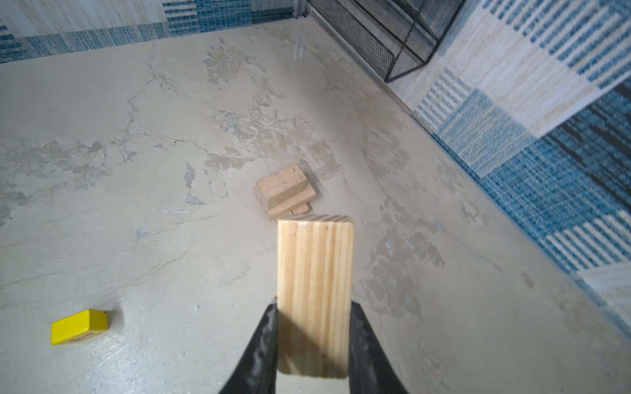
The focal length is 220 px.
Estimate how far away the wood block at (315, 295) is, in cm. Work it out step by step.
Actual span ≈ 2.8 cm
Endpoints: (277, 294), (350, 296)
Span in pixels = √((350 − 277)² + (296 − 294)²) = 73 px
Depth = focal length × actual span ÷ span in pixels = 220 × 2.8 ÷ 73 = 8.4 cm
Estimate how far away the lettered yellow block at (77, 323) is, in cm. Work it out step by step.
Actual span ≈ 2.5 cm
Endpoints: (74, 314), (83, 339)
Span in pixels = √((83 − 74)² + (339 − 314)²) = 27 px
Depth = focal length × actual span ÷ span in pixels = 220 × 2.5 ÷ 27 = 20.4 cm
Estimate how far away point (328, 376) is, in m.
0.087
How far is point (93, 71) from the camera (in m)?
0.389
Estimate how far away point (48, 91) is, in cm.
35.4
